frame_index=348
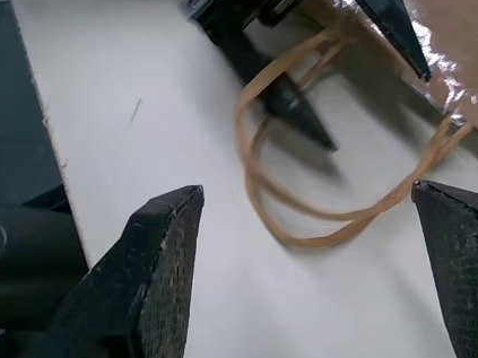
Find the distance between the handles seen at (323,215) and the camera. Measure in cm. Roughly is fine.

18 centimeters.

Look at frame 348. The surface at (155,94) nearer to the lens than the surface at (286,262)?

Nope.

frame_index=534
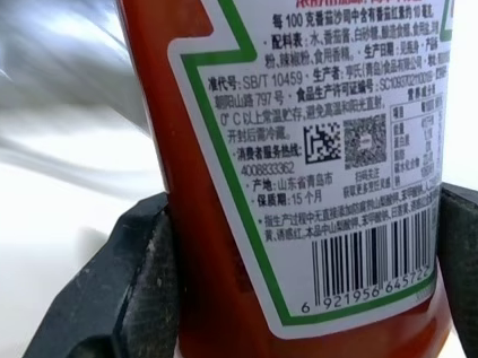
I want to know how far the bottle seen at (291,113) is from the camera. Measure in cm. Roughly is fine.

6 centimeters.

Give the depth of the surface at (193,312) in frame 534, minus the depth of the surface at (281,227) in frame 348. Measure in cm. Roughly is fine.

-10 centimeters.

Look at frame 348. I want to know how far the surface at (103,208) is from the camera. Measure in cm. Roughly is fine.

20 centimeters.

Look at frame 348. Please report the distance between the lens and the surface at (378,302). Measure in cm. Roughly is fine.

16 centimeters.

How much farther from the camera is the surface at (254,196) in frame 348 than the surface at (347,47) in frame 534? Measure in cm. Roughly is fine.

13 centimeters.

